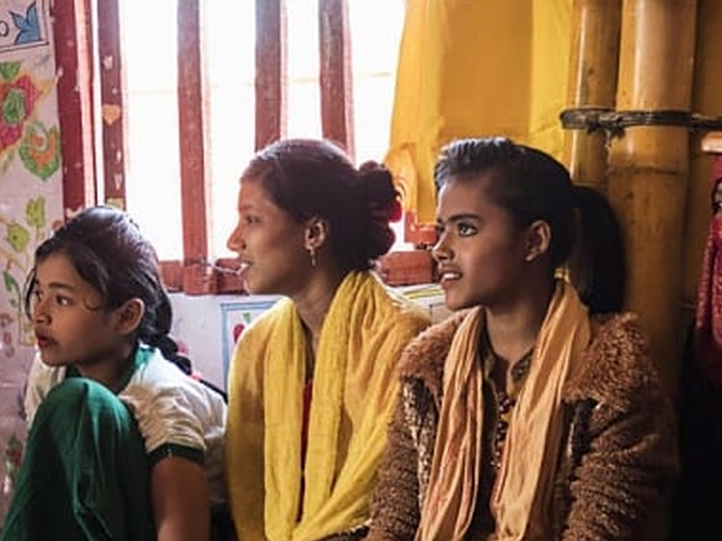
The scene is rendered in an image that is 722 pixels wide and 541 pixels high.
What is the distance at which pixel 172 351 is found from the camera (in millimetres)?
4660

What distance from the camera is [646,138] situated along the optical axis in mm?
3992

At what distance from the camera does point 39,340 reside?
14.7ft

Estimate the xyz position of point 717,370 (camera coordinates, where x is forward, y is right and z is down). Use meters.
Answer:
(3.85, 0.71, 0.20)

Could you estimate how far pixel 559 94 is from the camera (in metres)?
4.25

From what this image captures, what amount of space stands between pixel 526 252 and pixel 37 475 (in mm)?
1273

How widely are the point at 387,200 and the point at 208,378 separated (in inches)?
41.1

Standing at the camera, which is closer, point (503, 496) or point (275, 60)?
point (503, 496)

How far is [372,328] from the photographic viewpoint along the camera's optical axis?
4190 millimetres

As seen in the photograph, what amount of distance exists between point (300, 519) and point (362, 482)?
23 centimetres

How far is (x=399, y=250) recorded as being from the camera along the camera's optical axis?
15.6ft

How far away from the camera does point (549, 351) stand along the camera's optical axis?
3656 mm

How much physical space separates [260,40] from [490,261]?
1414mm

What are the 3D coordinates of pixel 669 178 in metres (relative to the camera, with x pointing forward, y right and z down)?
(4.00, 0.64, -0.19)

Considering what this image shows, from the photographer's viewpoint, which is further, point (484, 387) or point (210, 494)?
point (210, 494)

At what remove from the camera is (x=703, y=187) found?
13.4 ft

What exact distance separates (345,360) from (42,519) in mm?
767

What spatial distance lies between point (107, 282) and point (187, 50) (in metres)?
0.85

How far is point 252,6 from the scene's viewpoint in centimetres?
500

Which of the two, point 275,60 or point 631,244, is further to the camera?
point 275,60

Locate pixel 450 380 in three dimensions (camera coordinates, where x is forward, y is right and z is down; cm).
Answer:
(379, 18, 22)
